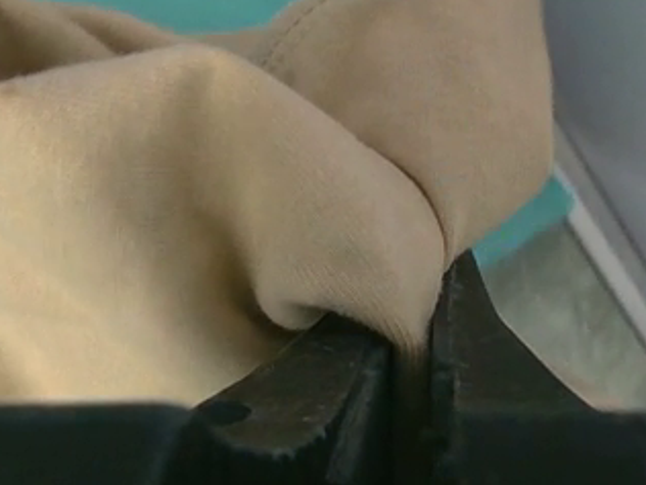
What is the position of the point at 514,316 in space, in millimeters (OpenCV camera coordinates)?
(73, 28, 304)

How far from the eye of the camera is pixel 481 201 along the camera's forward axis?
126 mm

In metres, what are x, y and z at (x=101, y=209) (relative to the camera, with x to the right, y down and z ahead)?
(-0.030, -0.005, 0.116)

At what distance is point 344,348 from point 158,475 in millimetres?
62

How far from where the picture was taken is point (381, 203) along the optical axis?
107 millimetres

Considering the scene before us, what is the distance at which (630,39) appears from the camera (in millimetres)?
216

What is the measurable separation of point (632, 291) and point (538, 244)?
0.048 m

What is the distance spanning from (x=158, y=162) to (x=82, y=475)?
8.3cm

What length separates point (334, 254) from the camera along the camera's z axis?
10.5cm

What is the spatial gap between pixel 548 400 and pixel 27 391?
0.101m

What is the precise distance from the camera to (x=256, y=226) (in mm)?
113

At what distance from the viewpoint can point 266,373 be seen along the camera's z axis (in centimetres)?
9.0

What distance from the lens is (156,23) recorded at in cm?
22.9

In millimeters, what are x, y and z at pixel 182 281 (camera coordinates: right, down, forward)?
(-20, 5, 121)

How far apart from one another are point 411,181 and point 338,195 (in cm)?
1.5

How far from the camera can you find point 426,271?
0.111m

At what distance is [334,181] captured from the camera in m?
0.107
